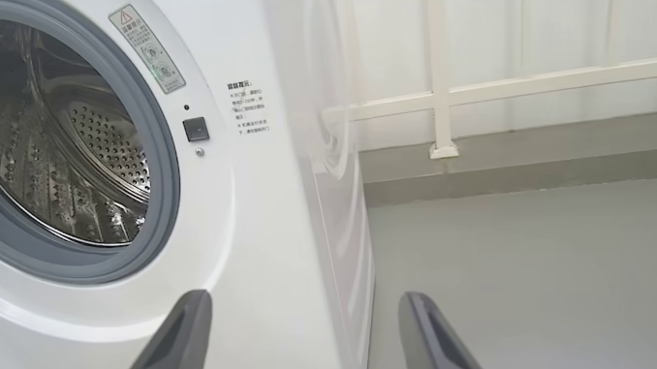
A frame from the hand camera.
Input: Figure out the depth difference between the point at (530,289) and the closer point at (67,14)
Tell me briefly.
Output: About 44 cm.
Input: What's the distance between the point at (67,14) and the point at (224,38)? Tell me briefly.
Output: My estimate is 16 cm.
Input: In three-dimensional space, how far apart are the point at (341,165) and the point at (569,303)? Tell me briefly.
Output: Best guess: 48 cm.
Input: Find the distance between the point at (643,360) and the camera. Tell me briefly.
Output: 69 cm or so.
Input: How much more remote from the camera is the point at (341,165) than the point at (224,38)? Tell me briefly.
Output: The point at (341,165) sits 26 cm further back.
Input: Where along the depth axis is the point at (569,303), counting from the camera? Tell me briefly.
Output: Estimated at 83 cm.
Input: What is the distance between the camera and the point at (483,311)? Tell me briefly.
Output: It's 85 cm away.
